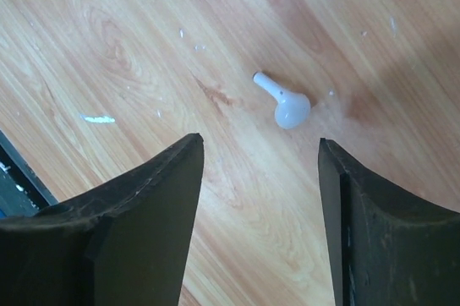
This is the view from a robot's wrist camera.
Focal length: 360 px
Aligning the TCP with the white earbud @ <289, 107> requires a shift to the right.
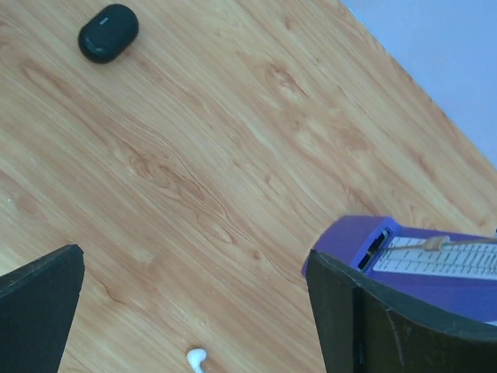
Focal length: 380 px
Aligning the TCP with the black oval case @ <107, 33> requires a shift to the left.
